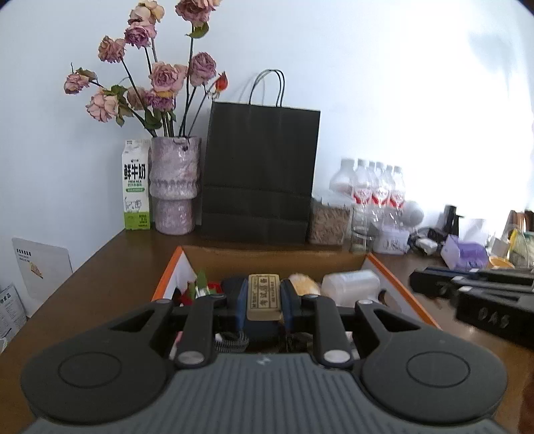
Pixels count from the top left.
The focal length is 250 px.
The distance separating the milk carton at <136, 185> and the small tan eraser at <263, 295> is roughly 57.2 cm.
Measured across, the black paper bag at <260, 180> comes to 25.8 cm.
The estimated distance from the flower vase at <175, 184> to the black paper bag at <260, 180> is 20.1 cm.
